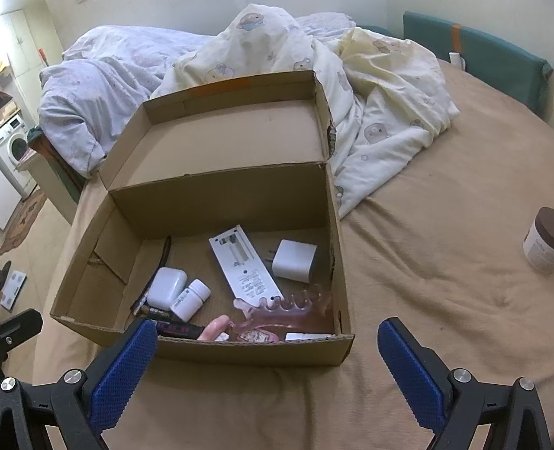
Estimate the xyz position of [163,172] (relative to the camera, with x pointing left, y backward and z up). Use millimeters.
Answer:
(137, -301, 65)

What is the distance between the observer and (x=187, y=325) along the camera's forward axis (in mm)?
263

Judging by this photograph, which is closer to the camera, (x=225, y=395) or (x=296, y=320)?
(x=225, y=395)

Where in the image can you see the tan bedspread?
(443, 312)

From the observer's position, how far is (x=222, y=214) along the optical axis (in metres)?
0.331

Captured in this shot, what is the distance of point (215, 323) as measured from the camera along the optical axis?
24.0 cm

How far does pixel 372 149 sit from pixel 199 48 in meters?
0.418

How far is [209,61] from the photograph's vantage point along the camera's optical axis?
0.430m

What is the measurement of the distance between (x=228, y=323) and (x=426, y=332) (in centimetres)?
20.2

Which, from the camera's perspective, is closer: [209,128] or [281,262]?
[281,262]

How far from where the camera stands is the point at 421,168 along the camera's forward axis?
38.0cm

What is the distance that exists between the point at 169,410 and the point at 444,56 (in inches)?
60.05

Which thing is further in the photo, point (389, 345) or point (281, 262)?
point (281, 262)

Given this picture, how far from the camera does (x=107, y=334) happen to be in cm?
19.1

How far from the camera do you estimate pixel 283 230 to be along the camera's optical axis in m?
0.347

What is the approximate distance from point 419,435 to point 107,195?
0.444 meters

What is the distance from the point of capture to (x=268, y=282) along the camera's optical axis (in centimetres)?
27.8

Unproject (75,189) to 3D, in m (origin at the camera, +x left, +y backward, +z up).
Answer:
(0.511, -0.534, 0.101)

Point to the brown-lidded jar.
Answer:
(547, 247)
